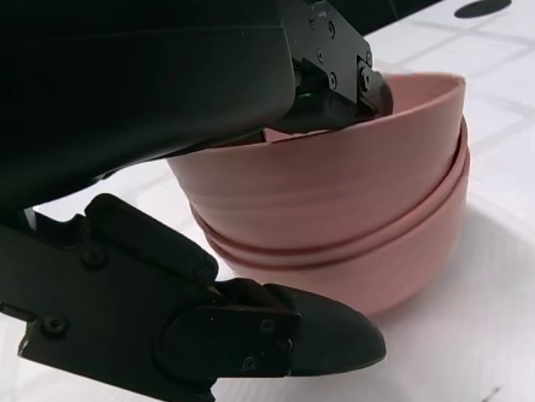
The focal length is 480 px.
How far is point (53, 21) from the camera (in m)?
0.06
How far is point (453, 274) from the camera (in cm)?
22.0
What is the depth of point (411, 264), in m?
0.18
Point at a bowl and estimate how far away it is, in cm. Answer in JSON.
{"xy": [317, 191], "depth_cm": 15.0}
